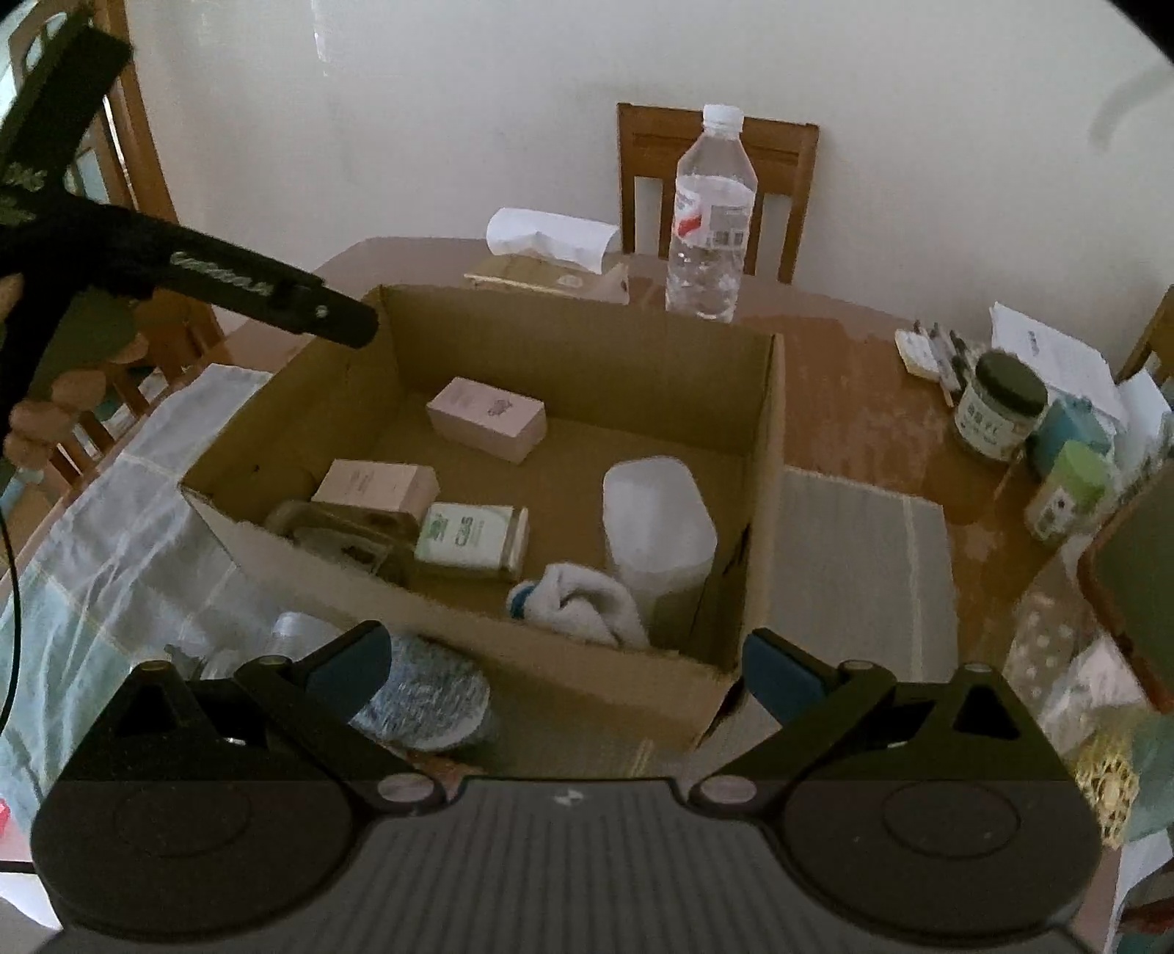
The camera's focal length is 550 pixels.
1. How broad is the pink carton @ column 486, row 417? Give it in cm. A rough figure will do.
Around 5 cm.
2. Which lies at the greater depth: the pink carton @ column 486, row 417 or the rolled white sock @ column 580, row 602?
The pink carton.
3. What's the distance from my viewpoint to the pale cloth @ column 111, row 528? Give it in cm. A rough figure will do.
Around 36 cm.
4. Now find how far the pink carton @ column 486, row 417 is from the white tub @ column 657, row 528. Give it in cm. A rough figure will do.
Around 18 cm.
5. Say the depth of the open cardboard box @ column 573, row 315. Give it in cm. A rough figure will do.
Around 34 cm.
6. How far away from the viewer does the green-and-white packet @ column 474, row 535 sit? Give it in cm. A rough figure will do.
Around 32 cm.
